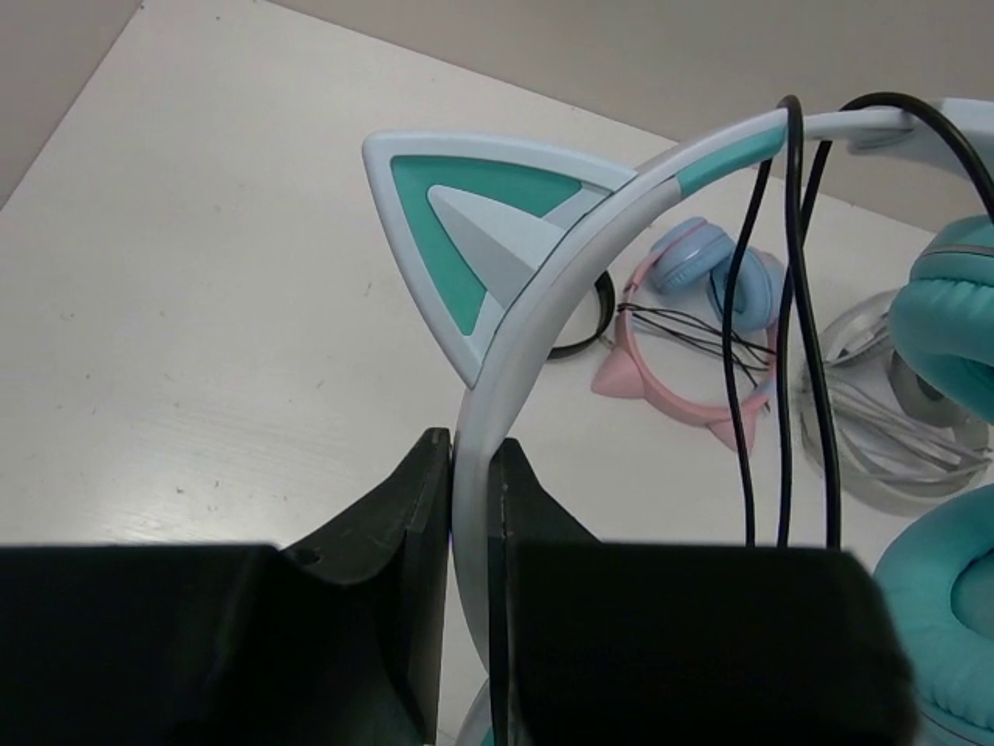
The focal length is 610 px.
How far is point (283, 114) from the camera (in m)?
0.609
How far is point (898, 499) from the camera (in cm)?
57.3
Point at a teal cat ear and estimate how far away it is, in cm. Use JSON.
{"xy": [477, 209], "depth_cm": 11.7}
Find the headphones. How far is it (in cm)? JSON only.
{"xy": [502, 226], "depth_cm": 11.8}
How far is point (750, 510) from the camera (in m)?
0.552
